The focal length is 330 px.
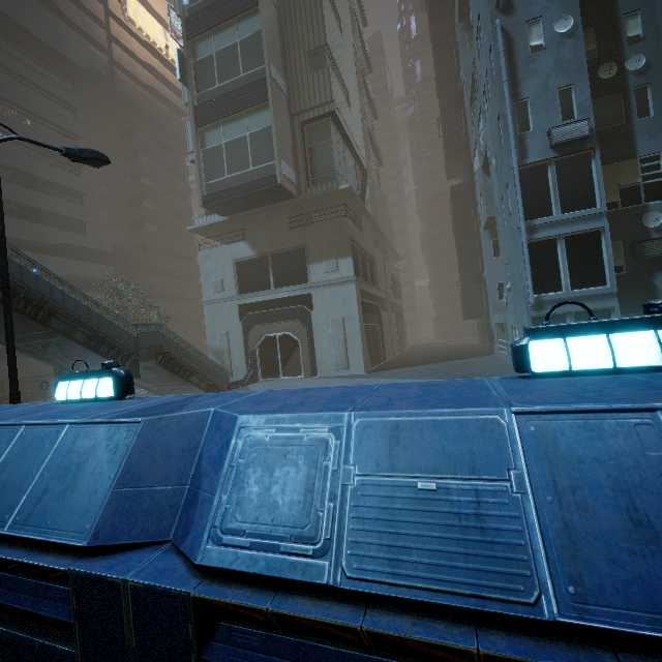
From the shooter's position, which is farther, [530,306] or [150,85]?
[150,85]

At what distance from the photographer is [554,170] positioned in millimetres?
12969

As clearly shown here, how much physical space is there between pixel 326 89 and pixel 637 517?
26389 mm

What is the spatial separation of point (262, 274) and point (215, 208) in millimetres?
5279

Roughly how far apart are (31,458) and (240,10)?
27653mm

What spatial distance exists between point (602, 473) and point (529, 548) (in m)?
0.51

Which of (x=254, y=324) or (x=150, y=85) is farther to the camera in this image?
(x=150, y=85)

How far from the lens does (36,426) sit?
3.25 metres

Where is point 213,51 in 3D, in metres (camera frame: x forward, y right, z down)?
(21.61, -7.66, -18.27)

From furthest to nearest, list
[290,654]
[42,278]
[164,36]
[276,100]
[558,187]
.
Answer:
[164,36] → [276,100] → [558,187] → [42,278] → [290,654]

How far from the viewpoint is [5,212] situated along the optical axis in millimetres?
27906

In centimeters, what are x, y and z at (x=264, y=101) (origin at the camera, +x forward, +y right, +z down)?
(2027, -408, -1403)

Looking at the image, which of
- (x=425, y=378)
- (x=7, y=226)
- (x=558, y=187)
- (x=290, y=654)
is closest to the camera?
(x=290, y=654)

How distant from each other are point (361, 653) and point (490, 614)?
0.67m

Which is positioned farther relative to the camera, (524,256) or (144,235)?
(144,235)

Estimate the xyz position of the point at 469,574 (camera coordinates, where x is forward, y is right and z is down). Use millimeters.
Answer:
(1523, 636, 1121)

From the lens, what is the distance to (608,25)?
13484 millimetres

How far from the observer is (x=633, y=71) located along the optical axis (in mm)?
13234

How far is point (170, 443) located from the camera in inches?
108

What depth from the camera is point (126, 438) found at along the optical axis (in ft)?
9.04

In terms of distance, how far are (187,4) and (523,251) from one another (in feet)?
88.8

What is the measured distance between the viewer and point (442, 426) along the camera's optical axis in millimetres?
1956

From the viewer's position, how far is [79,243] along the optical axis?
31984 millimetres
